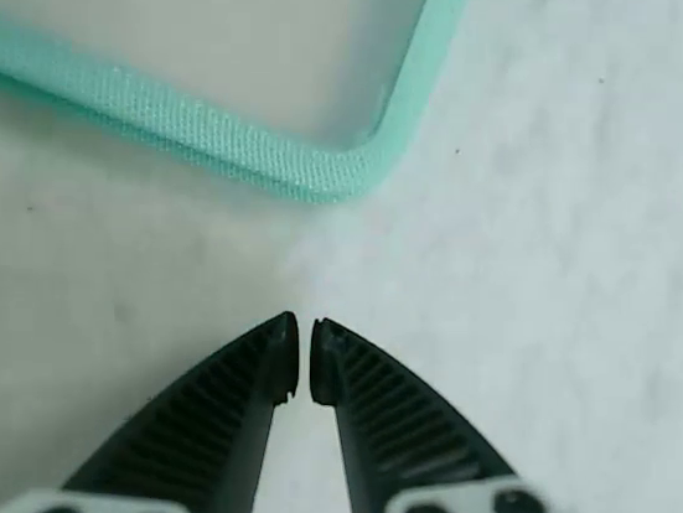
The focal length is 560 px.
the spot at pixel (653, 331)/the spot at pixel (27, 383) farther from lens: The spot at pixel (653, 331)
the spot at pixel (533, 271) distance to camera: 7.4 in
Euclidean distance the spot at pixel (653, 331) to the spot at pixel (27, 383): 7.8 in
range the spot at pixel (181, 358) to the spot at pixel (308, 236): 2.0 in
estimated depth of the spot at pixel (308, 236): 6.7 in
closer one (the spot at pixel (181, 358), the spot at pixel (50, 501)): The spot at pixel (50, 501)
